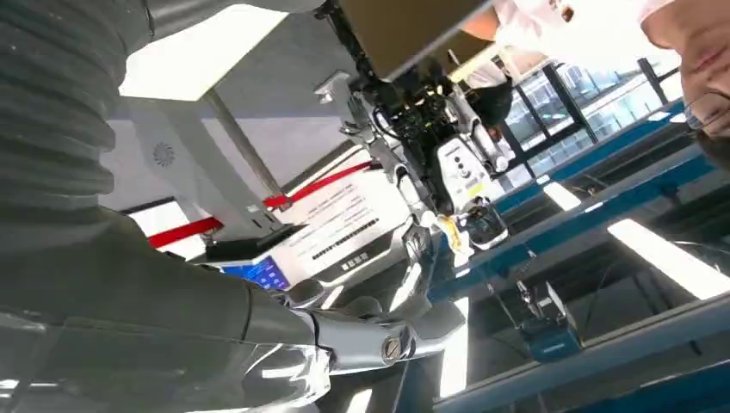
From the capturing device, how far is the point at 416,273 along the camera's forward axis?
510.1 cm

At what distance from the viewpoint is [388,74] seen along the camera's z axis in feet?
0.769
